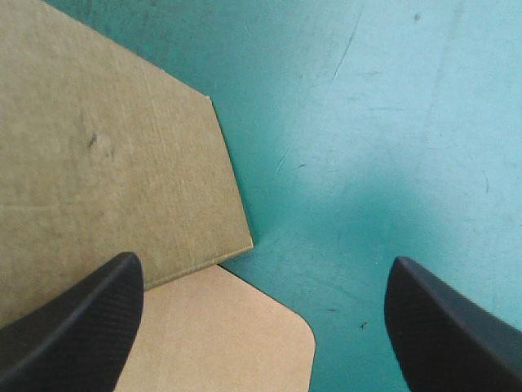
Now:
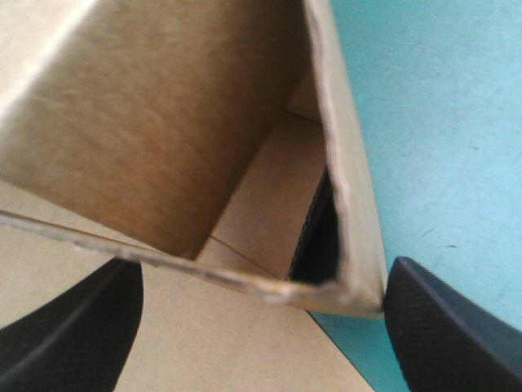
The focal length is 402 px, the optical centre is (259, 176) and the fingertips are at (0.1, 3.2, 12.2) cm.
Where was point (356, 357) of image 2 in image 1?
[253, 278]
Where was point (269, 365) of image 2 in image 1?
[194, 311]
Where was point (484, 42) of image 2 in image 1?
out of view
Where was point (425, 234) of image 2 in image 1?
[280, 163]
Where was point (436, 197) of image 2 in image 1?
[280, 128]
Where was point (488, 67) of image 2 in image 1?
out of view
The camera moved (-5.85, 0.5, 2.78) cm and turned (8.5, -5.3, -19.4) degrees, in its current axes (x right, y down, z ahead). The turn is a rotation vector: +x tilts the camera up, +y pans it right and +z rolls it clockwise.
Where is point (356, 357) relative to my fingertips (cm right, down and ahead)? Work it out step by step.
Match in image 1: (253, 278)
Lens distortion: small
Corrected for the turn = (253, 278) rotated by (-8.5, 5.3, 19.4) degrees = (245, 341)
Parallax in x = 245 − 356 = -111 px
Pixels from centre = 245 − 259 = -14 px
Depth = (focal length × move right − pixels from centre × move ahead) ÷ parallax = (402 × (-5.85) − (-14) × 2.78) ÷ (-111) = (-2351.7 − (-38.92)) ÷ (-111) = -2312.78 ÷ (-111) = 20.8 cm
Right of the camera ≈ 5.0 cm
Down from the camera ≈ 9.2 cm
From the fingertips = (right, down, depth) − fingertips = (5.0, 9.2, 20.8) − (0.1, 3.2, 12.2) = (4.9, 6.0, 8.6) cm
Is that point where the fingertips would close? no
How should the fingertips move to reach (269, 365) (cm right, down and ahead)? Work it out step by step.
Match in image 1: (194, 311)
Lens distortion: small
Corrected for the turn = (194, 311) rotated by (-8.5, 5.3, 19.4) degrees = (175, 352)
Parallax in x = 175 − 269 = -94 px
Pixels from centre = 175 − 259 = -84 px
Depth = (focal length × move right − pixels from centre × move ahead) ÷ parallax = (402 × (-5.85) − (-84) × 2.78) ÷ (-94) = (-2351.7 − (-233.52)) ÷ (-94) = -2118.18 ÷ (-94) = 22.5 cm
Right of the camera = (x − centre x) × depth ÷ focal length = (269 − 259) × 22.5 ÷ 402 = 0.6 cm
Down from the camera = (y − centre y) × depth ÷ focal length = (365 − 176) × 22.5 ÷ 402 = 10.6 cm
From the fingertips = (right, down, depth) − fingertips = (0.6, 10.6, 22.5) − (0.1, 3.2, 12.2) = (0.5, 7.4, 10.3) cm
Is that point where the fingertips would close? no
